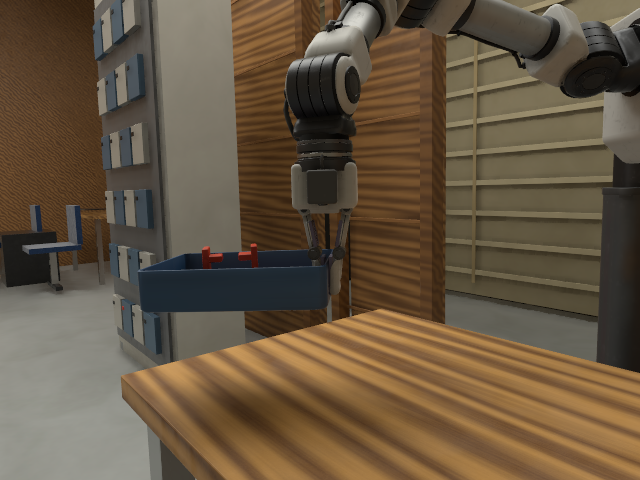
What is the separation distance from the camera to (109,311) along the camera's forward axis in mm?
3786

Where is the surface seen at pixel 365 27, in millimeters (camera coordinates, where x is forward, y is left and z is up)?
(571, -55, 259)

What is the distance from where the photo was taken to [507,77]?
3471mm

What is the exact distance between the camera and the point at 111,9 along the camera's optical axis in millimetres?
2290

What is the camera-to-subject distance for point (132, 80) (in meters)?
2.145

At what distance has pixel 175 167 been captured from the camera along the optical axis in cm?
206.8

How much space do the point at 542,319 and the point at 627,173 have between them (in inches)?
99.67

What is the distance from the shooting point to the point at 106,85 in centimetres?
246.4

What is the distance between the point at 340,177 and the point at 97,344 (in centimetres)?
293.3

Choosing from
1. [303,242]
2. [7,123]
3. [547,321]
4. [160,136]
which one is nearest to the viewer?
[160,136]

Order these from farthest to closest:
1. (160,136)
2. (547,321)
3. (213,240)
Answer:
(547,321)
(213,240)
(160,136)

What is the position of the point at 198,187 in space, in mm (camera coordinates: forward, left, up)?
(2142, 556, 240)

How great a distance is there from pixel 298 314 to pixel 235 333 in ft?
1.631

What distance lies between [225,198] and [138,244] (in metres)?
0.540

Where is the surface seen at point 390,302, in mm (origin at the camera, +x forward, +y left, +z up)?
(2139, -322, -285)

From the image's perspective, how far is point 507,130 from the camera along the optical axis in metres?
3.507

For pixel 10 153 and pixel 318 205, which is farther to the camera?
pixel 10 153

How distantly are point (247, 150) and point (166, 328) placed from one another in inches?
51.59

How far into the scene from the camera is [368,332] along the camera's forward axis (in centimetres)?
85.9

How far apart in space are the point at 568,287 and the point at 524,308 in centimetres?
41.2

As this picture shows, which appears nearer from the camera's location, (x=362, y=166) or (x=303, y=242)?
(x=362, y=166)

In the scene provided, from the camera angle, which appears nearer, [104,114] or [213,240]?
[213,240]

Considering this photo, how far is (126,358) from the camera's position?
2697 mm
